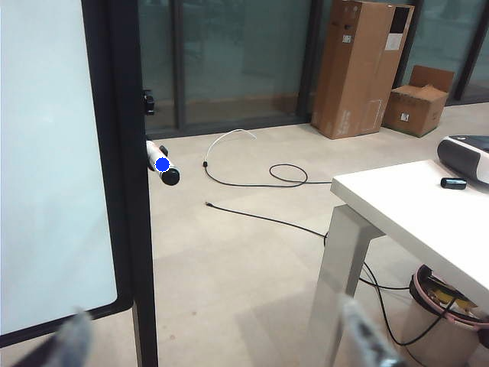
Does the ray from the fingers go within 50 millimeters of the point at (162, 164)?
No.
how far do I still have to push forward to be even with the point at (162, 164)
193 millimeters.
